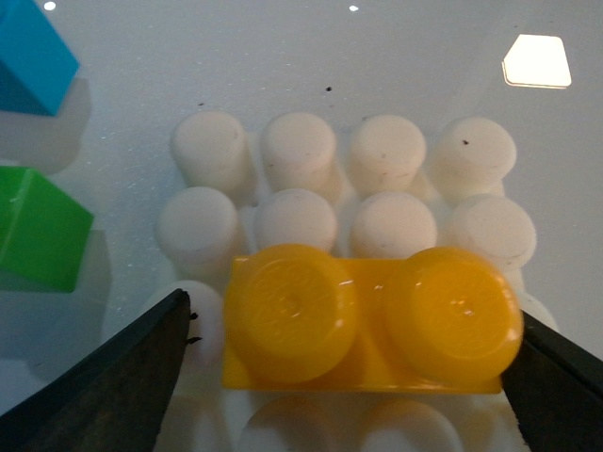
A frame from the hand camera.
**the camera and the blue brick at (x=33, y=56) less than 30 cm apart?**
yes

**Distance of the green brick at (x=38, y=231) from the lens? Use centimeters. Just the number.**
11.5

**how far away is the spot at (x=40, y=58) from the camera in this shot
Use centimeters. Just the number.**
15.3

